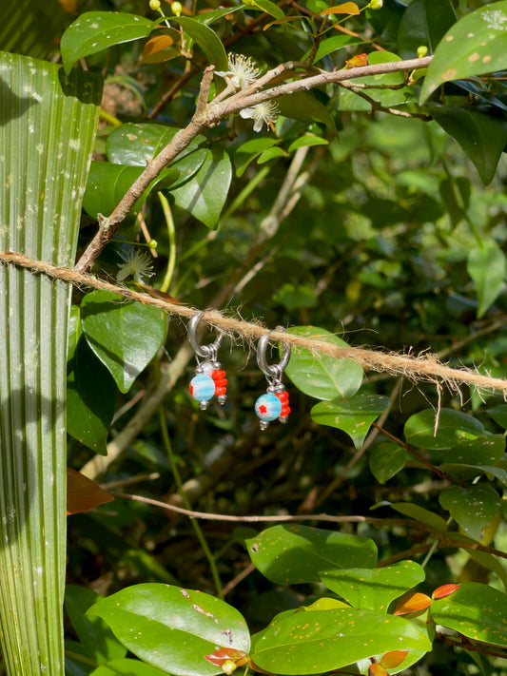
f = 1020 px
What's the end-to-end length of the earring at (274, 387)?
About 33 mm
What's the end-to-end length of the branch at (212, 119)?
About 132 mm
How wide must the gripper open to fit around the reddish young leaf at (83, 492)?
About 15 mm
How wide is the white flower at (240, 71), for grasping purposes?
About 15 mm
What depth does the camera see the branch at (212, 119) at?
About 324 mm
